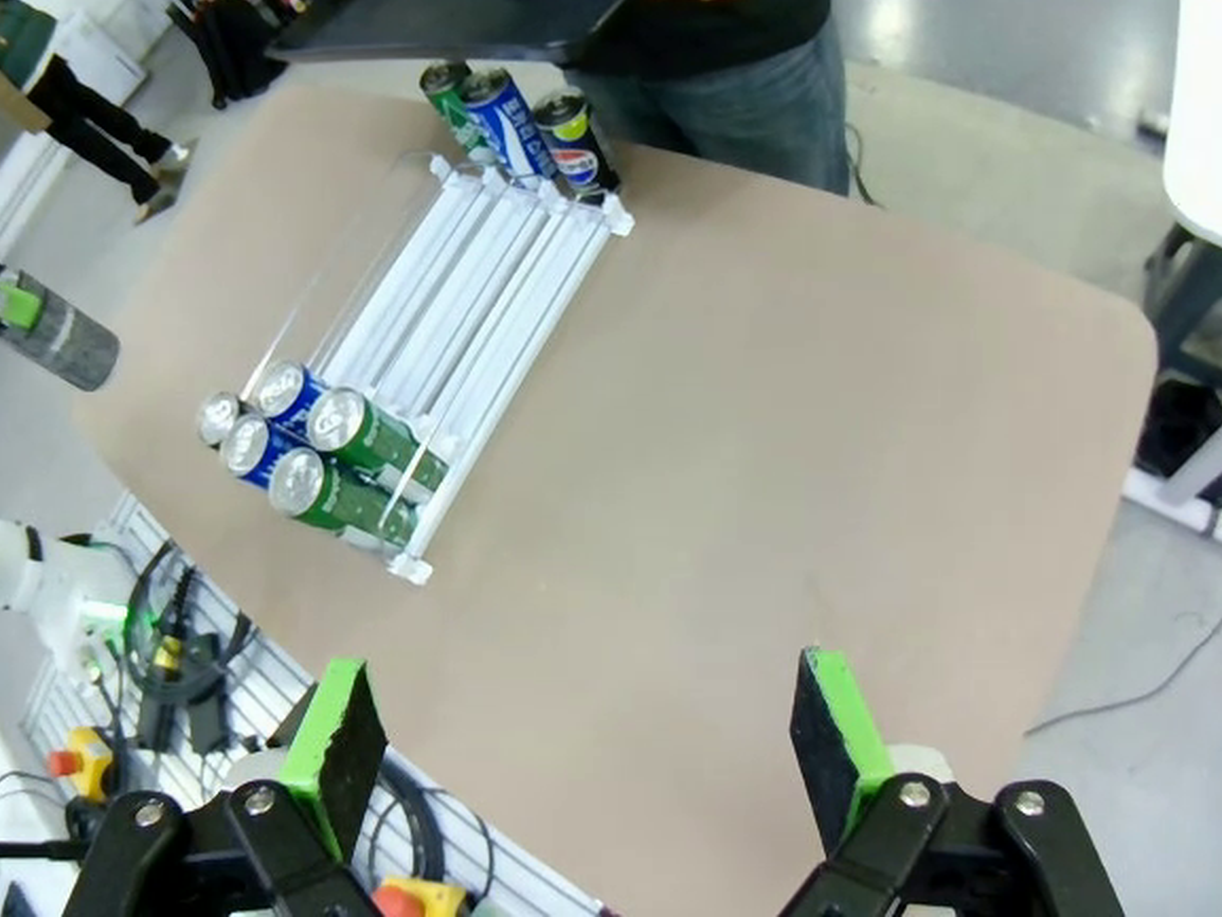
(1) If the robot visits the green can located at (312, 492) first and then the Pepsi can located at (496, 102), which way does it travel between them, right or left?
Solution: right
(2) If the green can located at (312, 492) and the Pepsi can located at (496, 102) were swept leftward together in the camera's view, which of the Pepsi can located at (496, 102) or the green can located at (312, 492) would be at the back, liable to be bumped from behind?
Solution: the Pepsi can
